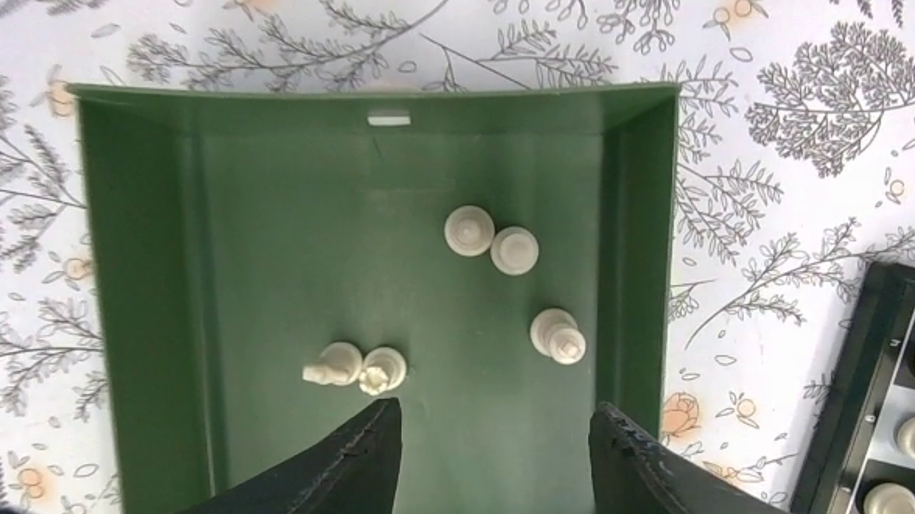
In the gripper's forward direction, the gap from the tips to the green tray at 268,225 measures 11.1 cm.
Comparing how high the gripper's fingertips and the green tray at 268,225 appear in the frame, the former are lower.
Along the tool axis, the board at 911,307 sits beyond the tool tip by 8.2 cm.
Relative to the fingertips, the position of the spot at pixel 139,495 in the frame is lower.
